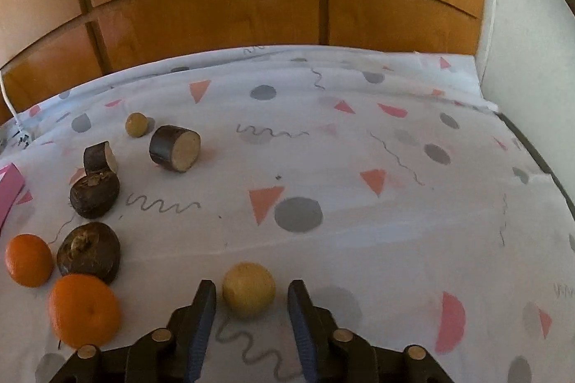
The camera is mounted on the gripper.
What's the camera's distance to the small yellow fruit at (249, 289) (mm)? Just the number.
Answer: 111
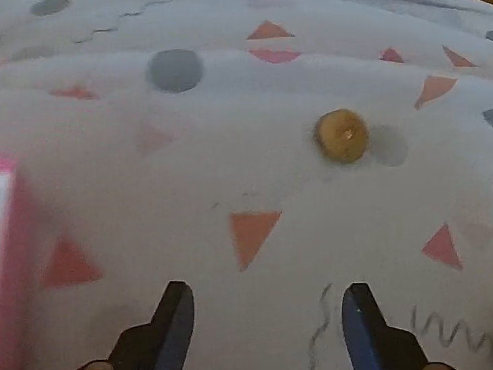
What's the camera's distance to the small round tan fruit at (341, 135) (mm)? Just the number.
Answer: 214
